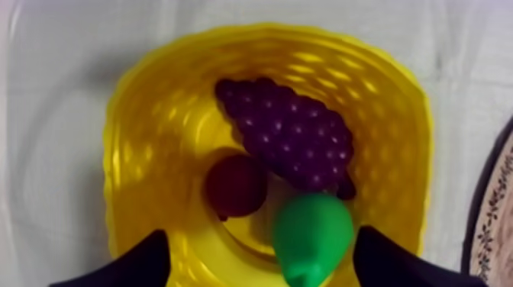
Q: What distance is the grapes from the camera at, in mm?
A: 221
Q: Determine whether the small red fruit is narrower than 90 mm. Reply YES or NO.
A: YES
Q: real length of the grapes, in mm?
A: 127
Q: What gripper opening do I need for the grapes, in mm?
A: 63
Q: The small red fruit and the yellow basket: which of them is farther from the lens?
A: small red fruit
